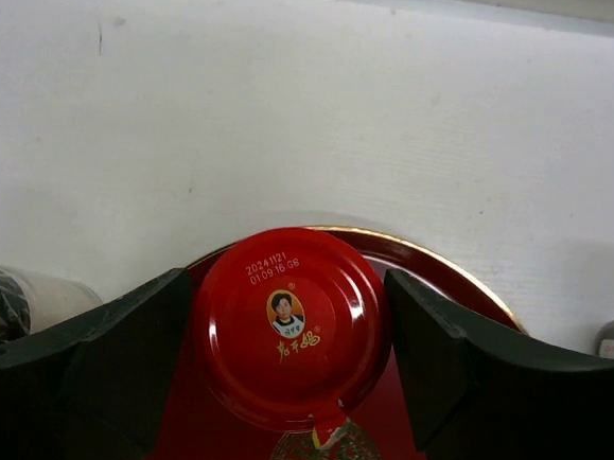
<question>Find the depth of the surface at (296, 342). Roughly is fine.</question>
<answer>It's about 13 centimeters away.</answer>
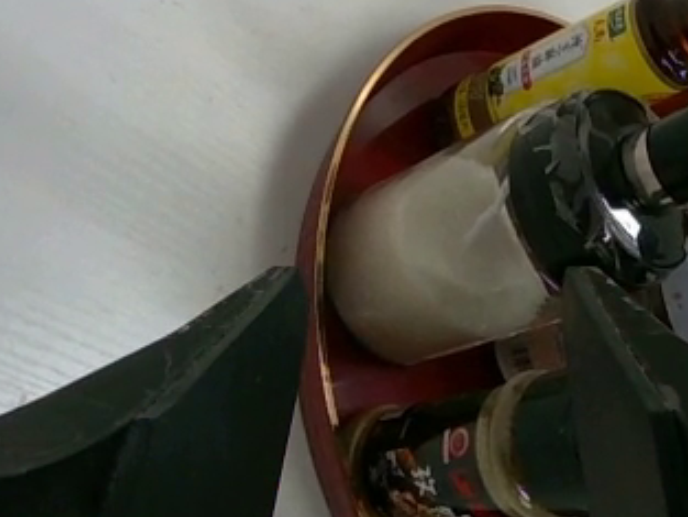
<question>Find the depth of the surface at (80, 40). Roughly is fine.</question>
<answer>It's about 27 centimeters away.</answer>
